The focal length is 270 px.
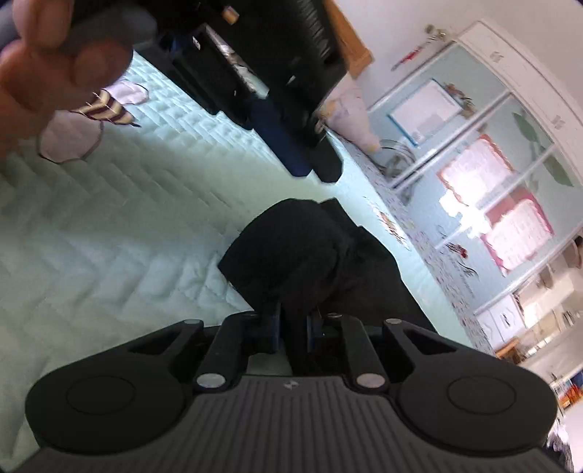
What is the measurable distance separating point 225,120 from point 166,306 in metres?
0.32

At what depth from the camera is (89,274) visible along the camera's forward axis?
0.12 m

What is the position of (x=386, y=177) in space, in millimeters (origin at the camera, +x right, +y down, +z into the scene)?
(862, -548, 2330)

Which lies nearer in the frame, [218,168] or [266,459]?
[266,459]

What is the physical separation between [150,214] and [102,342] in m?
0.10

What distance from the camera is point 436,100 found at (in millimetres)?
2013

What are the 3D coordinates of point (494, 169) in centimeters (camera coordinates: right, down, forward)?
(173.3, -58.8, 180.0)

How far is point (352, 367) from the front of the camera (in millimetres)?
61

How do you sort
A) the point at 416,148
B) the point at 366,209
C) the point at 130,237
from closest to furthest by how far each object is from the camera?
the point at 130,237
the point at 366,209
the point at 416,148

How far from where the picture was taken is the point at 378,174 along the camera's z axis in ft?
4.86

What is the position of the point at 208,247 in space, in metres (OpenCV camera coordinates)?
(-0.064, 0.007, 0.203)

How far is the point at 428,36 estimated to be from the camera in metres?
1.63

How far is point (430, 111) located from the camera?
6.745 ft

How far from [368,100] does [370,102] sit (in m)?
0.04

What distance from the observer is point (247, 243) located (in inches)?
6.84

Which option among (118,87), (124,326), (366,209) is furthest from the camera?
(366,209)

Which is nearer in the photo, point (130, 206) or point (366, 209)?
point (130, 206)

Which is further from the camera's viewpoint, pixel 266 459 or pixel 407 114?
pixel 407 114

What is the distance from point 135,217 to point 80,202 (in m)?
0.04

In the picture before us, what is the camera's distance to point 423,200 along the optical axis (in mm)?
2184

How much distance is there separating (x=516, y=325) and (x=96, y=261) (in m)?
2.70

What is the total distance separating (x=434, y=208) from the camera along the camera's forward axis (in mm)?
2129

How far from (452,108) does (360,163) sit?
159.4 cm
